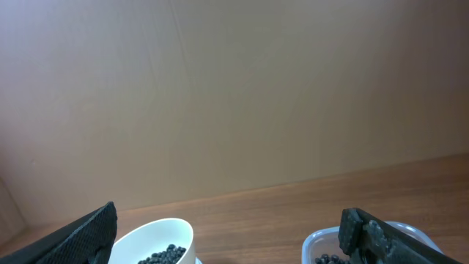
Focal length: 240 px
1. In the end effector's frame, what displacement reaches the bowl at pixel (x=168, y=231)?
left 4.9 in / down 11.7 in / forward 10.5 in
